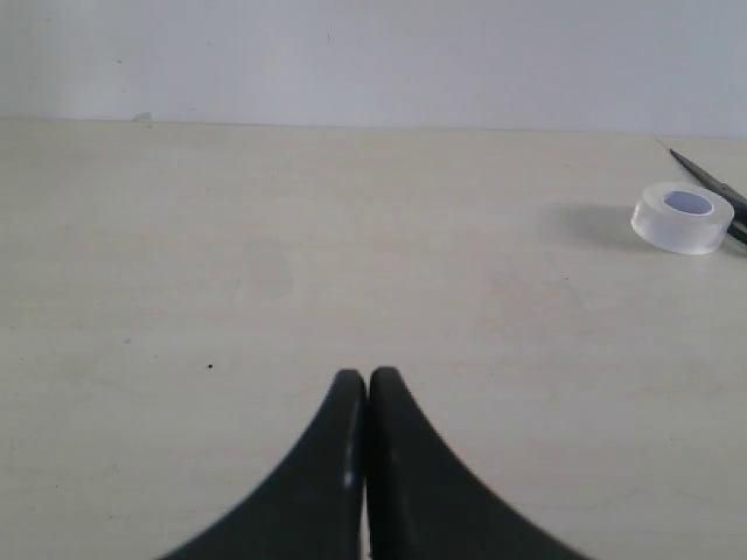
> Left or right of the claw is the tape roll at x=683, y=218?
Hmm, right.
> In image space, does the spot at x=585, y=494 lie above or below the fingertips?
The spot at x=585, y=494 appears below the fingertips in the image.
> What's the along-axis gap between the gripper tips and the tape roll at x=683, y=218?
0.349m ahead.
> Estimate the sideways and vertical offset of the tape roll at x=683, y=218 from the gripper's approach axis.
Move 0.258m to the right and 0.063m down.
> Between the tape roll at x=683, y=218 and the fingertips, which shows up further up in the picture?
The tape roll at x=683, y=218 is further up in the picture.
